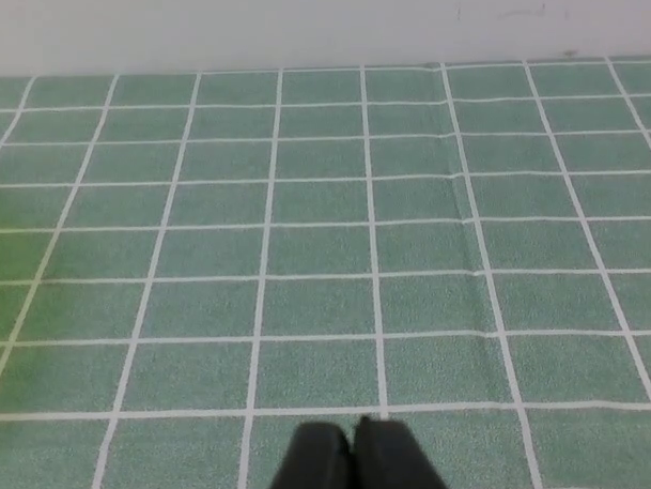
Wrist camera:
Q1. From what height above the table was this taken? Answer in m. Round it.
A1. The camera is at 0.28 m.

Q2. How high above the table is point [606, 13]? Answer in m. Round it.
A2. It's 0.03 m up.

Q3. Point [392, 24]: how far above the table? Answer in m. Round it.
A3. Its height is 0.03 m.

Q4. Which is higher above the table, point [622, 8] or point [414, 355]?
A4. Point [622, 8] is higher.

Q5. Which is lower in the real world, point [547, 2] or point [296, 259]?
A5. It's point [296, 259].

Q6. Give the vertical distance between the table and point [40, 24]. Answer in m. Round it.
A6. Its height is 0.03 m.

